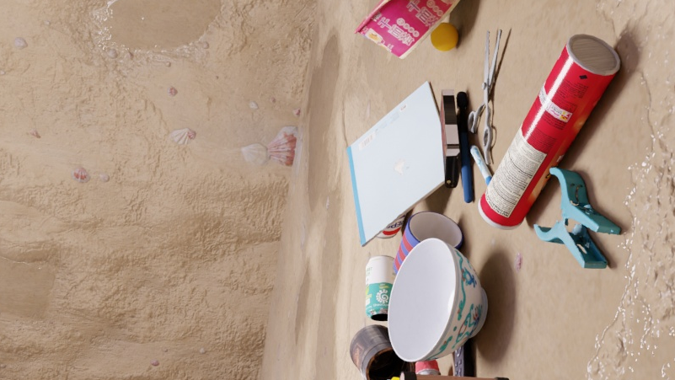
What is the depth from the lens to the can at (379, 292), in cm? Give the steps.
Edge pixels: (380, 255), (379, 321)
True size across the line of sight ~ 10.9 cm
Size in the image = sqrt((380 - 379)**2 + (321 - 255)**2) = 66 px
Focal length ~ 770 px
Distance = focal length * true size / size in the image = 770 * 10.9 / 66 = 127.2 cm
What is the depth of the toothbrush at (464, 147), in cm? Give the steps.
Edge pixels: (461, 91), (469, 203)
True size across the line of sight ~ 14.7 cm
Size in the image = sqrt((469 - 461)**2 + (203 - 91)**2) = 112 px
Distance = focal length * true size / size in the image = 770 * 14.7 / 112 = 101.1 cm
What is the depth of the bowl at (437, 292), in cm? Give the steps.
Edge pixels: (435, 238), (435, 359)
True size across the line of sight ~ 14.2 cm
Size in the image = 359 - 238 = 121 px
Distance = focal length * true size / size in the image = 770 * 14.2 / 121 = 90.4 cm
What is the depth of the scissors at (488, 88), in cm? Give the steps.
Edge pixels: (500, 29), (489, 170)
True size across the line of sight ~ 17.3 cm
Size in the image = sqrt((500 - 489)**2 + (170 - 29)**2) = 141 px
Distance = focal length * true size / size in the image = 770 * 17.3 / 141 = 94.5 cm
